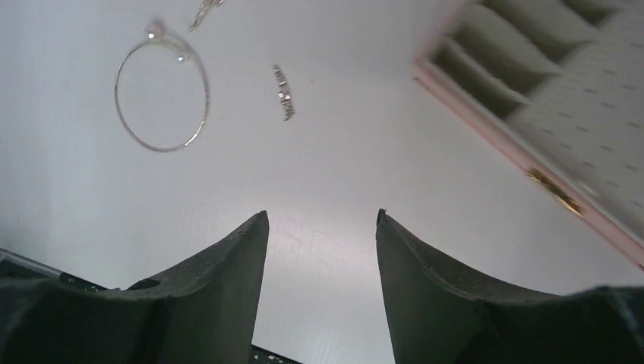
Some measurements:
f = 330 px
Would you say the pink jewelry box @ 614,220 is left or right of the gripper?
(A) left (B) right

B

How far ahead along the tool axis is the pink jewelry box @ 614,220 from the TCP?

14 millimetres

